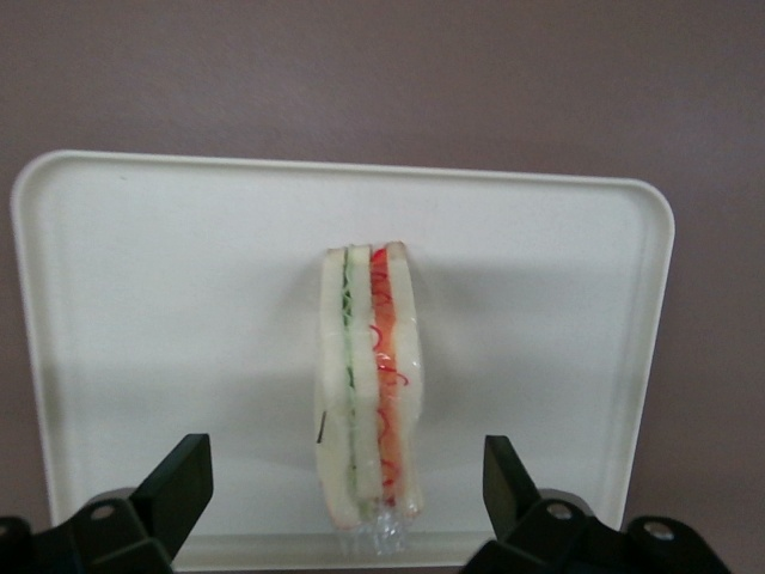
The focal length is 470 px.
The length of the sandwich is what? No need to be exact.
It's 0.15 m long.
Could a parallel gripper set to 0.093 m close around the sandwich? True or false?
True
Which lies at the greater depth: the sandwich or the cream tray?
The cream tray is the more distant one.
